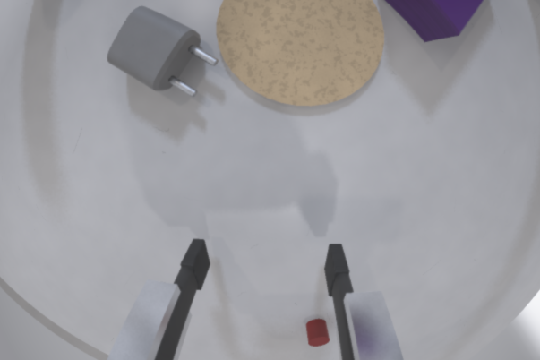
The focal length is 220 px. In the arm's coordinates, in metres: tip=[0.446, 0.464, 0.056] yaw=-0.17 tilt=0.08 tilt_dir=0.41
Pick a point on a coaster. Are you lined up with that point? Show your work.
Coaster: at (301, 43)
Where the gripper would land: (266, 236)
Offset right in the picture ~ 0.019 m
Offset up in the picture ~ 0.122 m
Picture right, in the arm's axes = (cos(yaw), sin(yaw)) = (cos(-0.17), sin(-0.17)) = (0.986, -0.169)
Picture up, in the arm's axes = (-sin(yaw), cos(yaw)) = (0.169, 0.986)
Move = offset right * picture right + offset up * picture up = 0.019 * (0.986, -0.169) + 0.122 * (0.169, 0.986) = (0.039, 0.117) m
Target = tip + move = (0.446, 0.464) + (0.039, 0.117) = (0.485, 0.581) m
Length of the move = sqrt(0.039**2 + 0.117**2) = 0.123 m
Lined up (within 0.02 m)? 0.123 >= 0.02, so no
